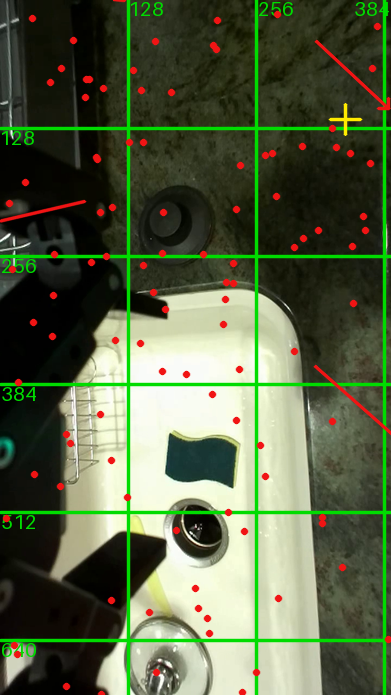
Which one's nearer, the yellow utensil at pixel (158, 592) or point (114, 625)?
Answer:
point (114, 625)
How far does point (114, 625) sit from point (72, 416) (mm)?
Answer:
approximately 602 mm
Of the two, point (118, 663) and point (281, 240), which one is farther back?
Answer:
point (118, 663)
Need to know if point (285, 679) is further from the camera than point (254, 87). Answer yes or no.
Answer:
yes
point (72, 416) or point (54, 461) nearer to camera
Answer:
point (54, 461)
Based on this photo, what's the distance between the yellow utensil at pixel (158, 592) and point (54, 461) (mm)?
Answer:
approximately 692 mm
